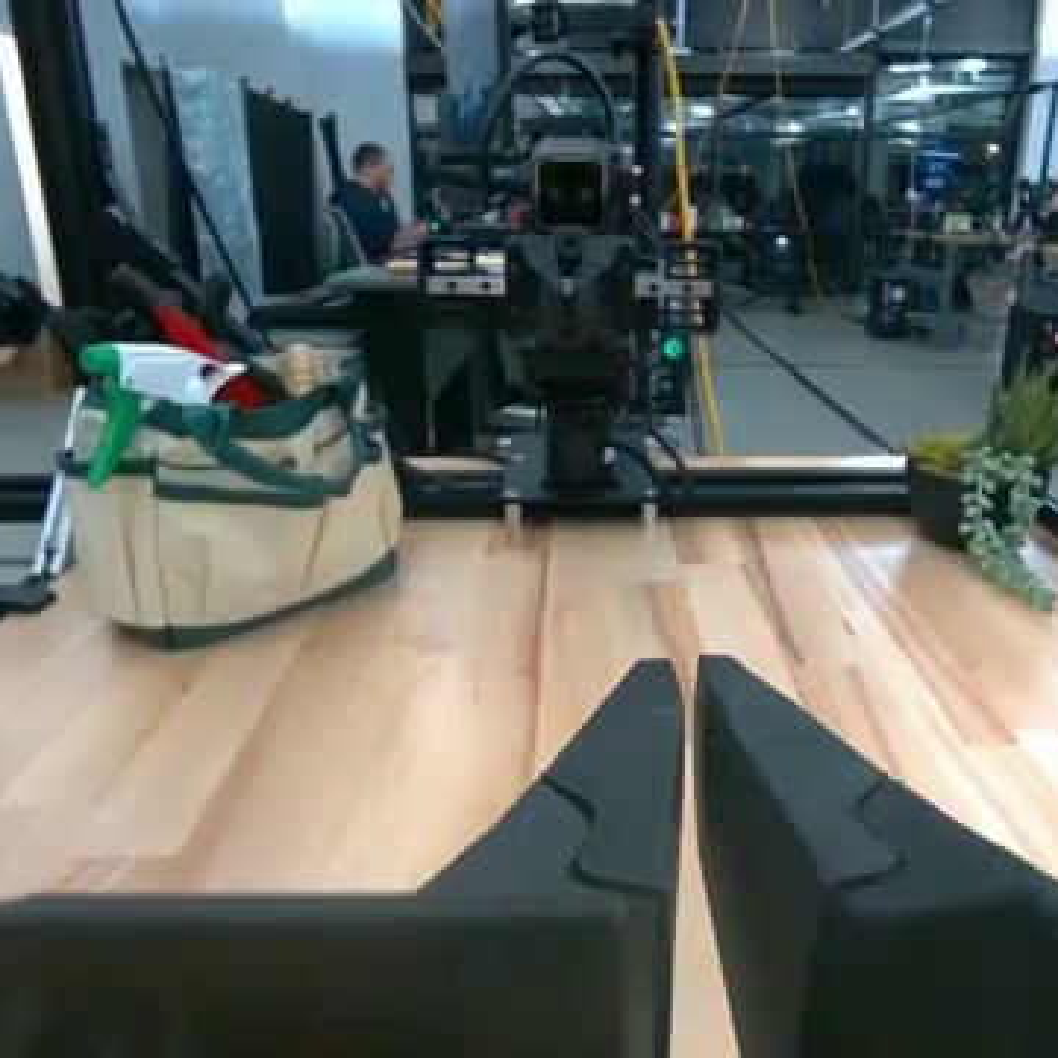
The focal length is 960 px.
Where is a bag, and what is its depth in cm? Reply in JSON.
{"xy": [242, 518], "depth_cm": 51.9}
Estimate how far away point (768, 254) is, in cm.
670.8
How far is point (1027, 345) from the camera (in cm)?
504.9
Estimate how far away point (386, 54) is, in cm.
555.5
